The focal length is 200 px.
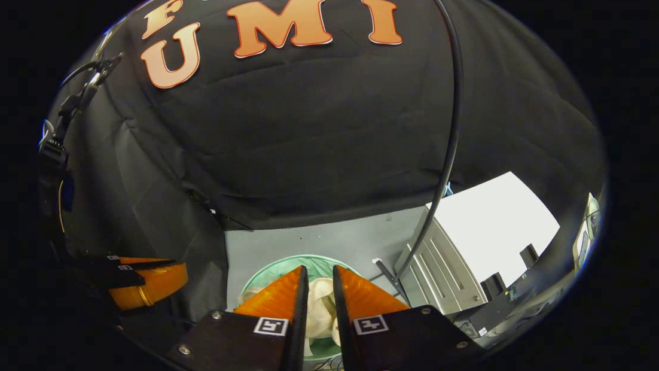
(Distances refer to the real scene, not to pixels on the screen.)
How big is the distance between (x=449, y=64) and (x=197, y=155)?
131.6cm

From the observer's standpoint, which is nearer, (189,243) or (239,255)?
(189,243)

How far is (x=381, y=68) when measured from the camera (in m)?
0.596

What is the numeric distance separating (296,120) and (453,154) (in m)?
0.584

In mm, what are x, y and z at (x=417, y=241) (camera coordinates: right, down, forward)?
(281, 200, 536)

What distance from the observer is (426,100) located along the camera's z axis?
701 mm

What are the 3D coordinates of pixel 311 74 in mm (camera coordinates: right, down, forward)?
(-57, -457, 584)

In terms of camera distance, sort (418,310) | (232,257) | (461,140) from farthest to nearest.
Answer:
(232,257) > (461,140) > (418,310)

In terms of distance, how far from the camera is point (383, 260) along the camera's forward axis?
986 millimetres

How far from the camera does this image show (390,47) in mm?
538

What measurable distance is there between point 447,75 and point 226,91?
3.174 ft

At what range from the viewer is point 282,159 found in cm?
82.3

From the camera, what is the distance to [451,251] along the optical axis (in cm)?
45.0

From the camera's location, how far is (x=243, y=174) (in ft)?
2.799

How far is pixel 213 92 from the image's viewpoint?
0.554 metres

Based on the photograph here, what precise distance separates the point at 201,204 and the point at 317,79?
106.0cm

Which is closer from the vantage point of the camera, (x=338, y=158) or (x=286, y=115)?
(x=286, y=115)

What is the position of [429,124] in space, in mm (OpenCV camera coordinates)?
(486, -328, 784)

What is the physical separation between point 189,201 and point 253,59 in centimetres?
96.6

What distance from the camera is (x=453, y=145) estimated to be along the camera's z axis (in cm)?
30.5

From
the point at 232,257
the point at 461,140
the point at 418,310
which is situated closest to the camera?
the point at 418,310

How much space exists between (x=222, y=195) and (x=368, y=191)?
82.1cm

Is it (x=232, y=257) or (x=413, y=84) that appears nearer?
(x=413, y=84)
